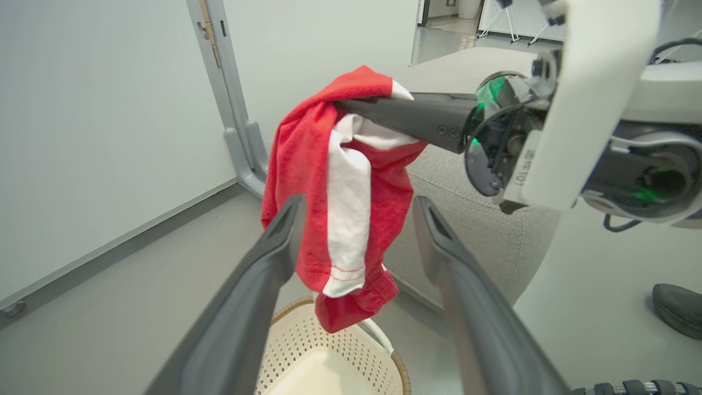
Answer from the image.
Operator: Find the depth of point <365, 37>.
Robot: About 1040 millimetres
Operator: What depth does the camera see point <84, 108> at?
Robot: About 505 millimetres
Operator: Depth ordering question: point <626, 297> in front of point <310, 28> relative to the camera? Yes or no?
Robot: Yes
Operator: Checking: how far is point <84, 108> from point <633, 191>?
Robot: About 777 millimetres
Operator: Assess if point <633, 191> is at a larger distance from the camera than point <492, 293>. Yes or no?
Robot: Yes
Operator: How far into the scene is point <395, 105>, counting from the camera?
Robot: About 151 millimetres
Operator: How far does point <492, 293> sit from point <395, 105>?
Robot: About 112 millimetres
